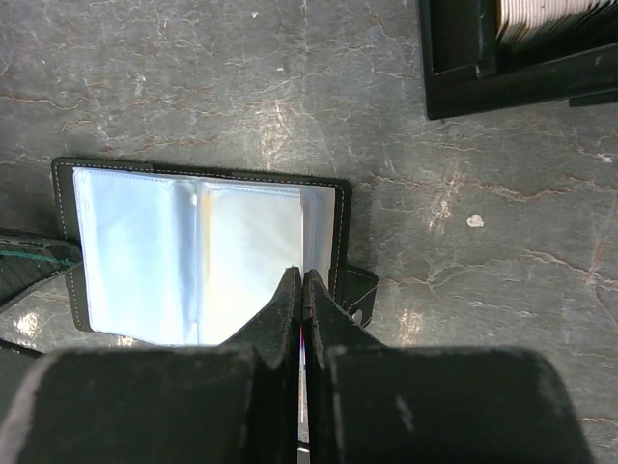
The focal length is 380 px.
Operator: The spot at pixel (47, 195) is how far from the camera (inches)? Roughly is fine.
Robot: Approximately 8 inches
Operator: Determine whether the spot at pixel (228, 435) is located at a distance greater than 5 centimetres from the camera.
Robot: No
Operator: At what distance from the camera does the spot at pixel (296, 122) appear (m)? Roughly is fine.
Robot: Approximately 0.18 metres
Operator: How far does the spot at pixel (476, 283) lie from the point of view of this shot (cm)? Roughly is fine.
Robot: Approximately 18 centimetres
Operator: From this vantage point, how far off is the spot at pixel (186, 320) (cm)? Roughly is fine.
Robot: Approximately 21 centimetres
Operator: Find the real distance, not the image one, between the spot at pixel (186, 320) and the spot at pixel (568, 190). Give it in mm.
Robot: Approximately 195 millimetres
